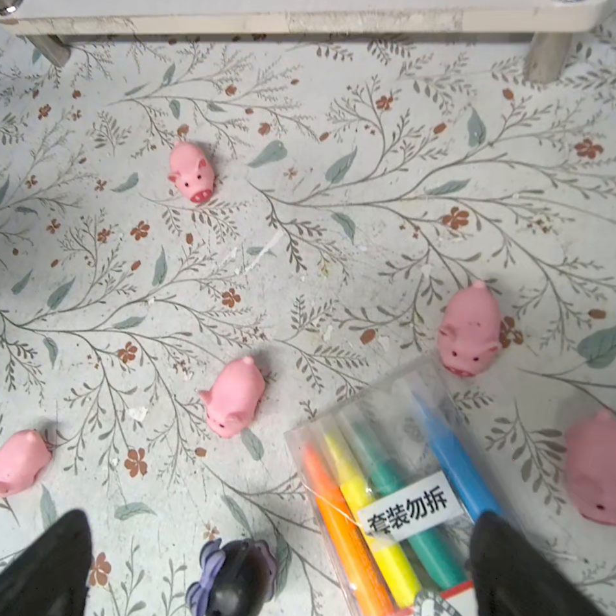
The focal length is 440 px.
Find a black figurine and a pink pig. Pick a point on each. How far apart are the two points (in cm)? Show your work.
Black figurine: at (236, 585), depth ≈ 20.8 cm
Pink pig: at (604, 466), depth ≈ 20.3 cm
Difference across the image ≈ 18.1 cm
Depth difference = 20.8 - 20.3 = 0.5 cm
Distance = √(difference across the image² + depth difference²) = √(18.1² + 0.5²) = 18.1 cm
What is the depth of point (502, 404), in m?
0.246
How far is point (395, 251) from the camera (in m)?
0.293
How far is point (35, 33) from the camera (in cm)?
41.0
